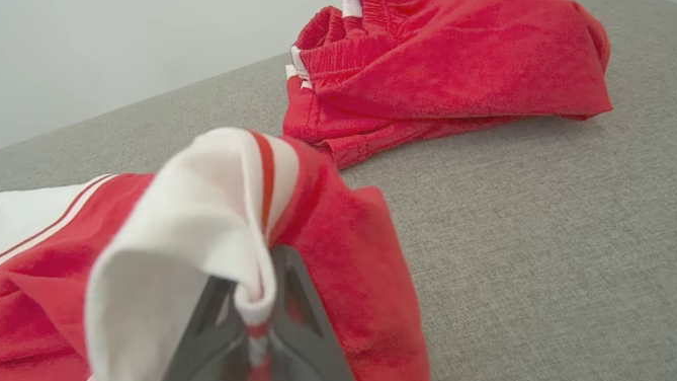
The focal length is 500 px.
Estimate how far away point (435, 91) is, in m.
0.21
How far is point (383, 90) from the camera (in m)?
0.22
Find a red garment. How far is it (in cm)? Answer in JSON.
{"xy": [467, 54], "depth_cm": 21.0}
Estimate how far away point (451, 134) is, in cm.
23.5
